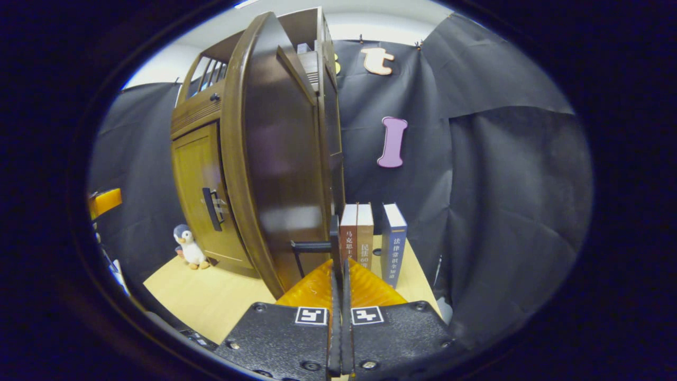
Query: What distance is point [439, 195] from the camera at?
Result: about 0.869 m
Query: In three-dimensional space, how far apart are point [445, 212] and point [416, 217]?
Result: about 0.190 m
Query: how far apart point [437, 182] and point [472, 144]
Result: about 0.351 m
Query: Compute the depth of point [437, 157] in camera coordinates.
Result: about 0.826 m
